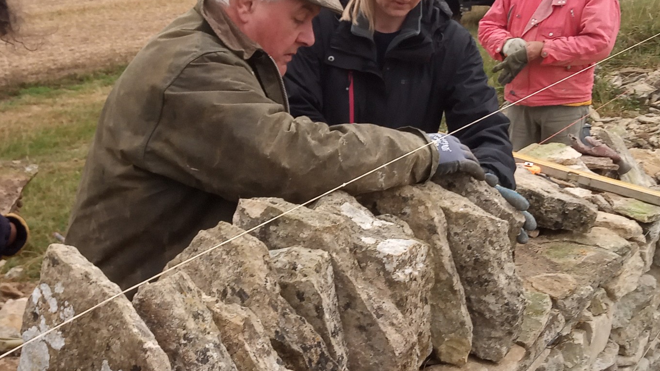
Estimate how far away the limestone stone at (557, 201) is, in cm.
333.6
